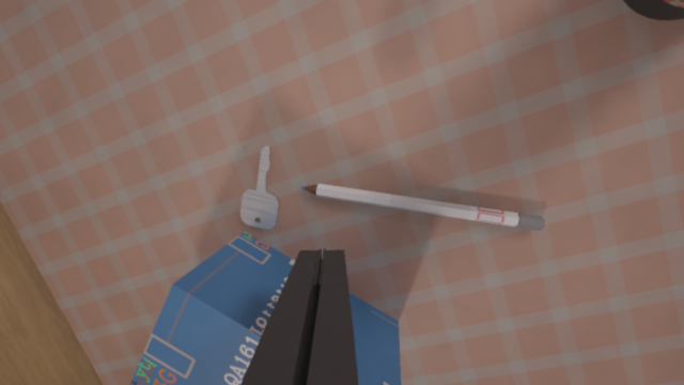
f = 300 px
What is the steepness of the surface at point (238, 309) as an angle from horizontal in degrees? 90
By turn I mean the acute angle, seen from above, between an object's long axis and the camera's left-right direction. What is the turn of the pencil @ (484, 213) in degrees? 7
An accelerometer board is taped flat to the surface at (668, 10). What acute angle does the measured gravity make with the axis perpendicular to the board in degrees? 90
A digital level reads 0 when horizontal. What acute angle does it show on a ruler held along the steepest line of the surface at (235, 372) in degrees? 0
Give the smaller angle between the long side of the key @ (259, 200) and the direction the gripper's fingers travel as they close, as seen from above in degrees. 78
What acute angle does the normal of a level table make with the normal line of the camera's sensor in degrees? 16
